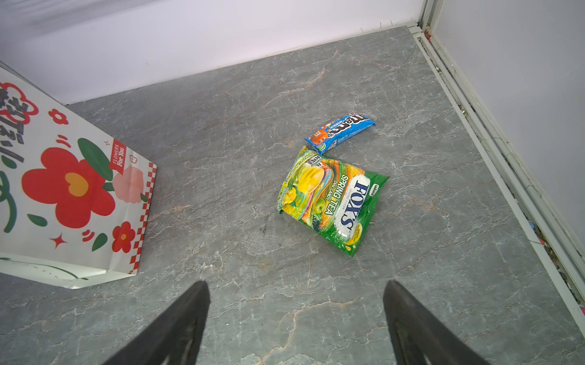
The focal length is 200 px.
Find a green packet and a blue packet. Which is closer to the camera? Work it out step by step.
Green packet: pixel (327, 194), depth ≈ 30.5 cm
Blue packet: pixel (348, 126), depth ≈ 35.8 cm
Depths: 30.5 < 35.8
Closer: green packet
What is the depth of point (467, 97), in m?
0.422
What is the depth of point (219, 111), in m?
0.502
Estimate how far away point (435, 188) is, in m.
0.312
